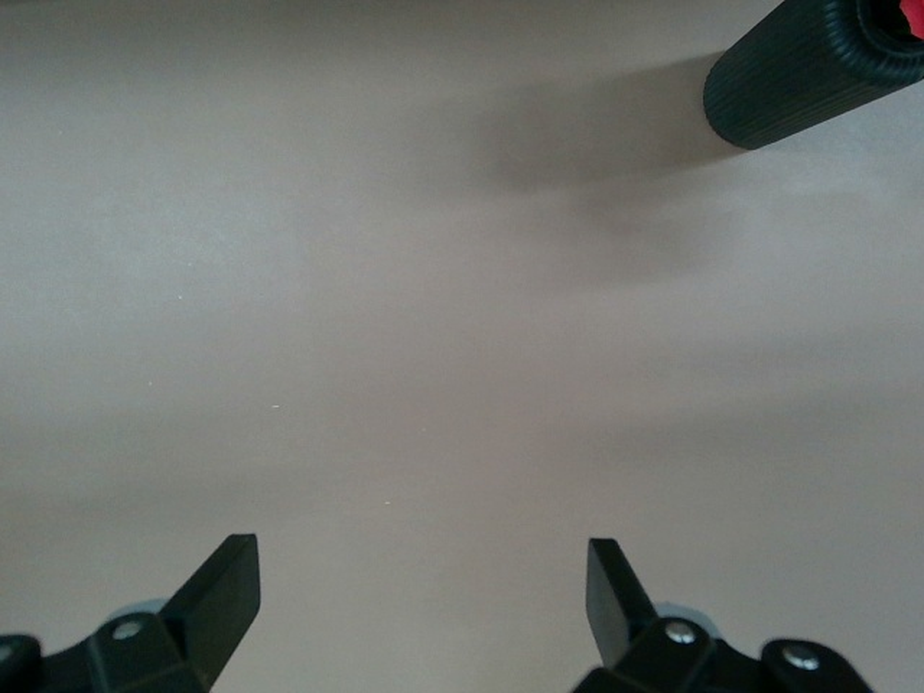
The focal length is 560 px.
Viewed through the wrist-mounted camera, the black ribbed cylinder is displaced vertically from the gripper's boresight by twenty-three centimetres up.
Seen from the wrist camera, the black ribbed cylinder is offset from the fingertips by twenty-five centimetres to the right.
The camera is separated from the black ribbed cylinder by thirty-seven centimetres.
